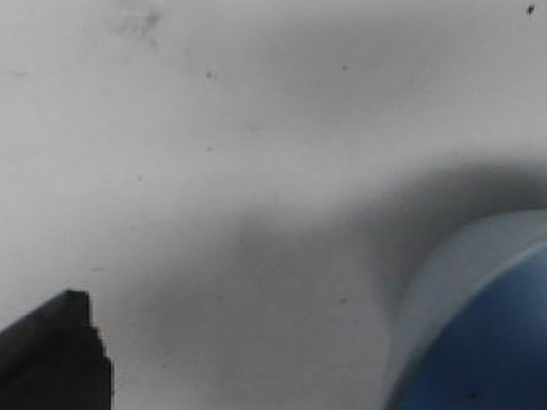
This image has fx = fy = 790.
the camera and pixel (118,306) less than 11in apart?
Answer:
yes
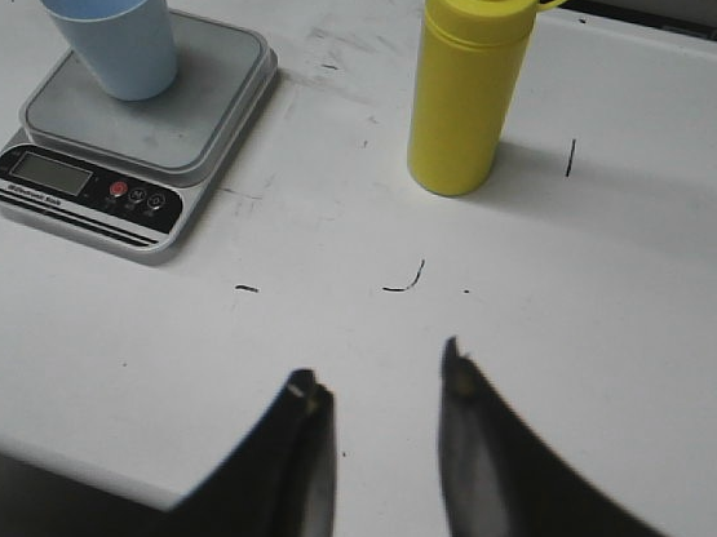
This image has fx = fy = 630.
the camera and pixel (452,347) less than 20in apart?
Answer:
yes
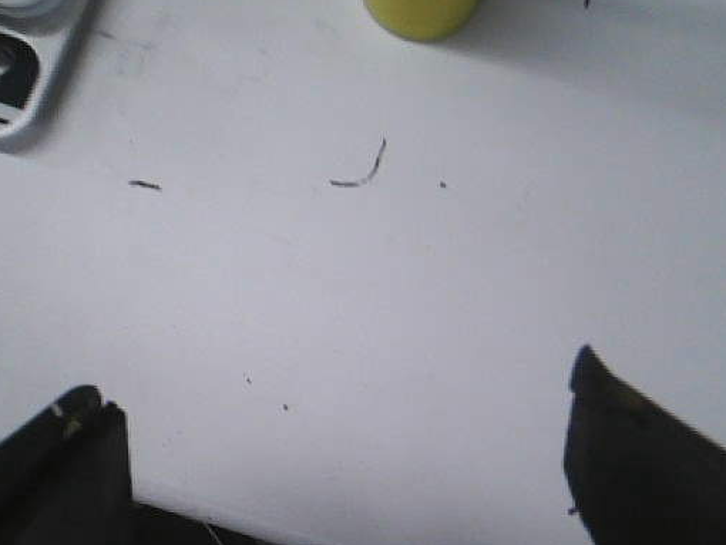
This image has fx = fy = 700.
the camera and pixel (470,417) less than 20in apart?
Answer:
yes
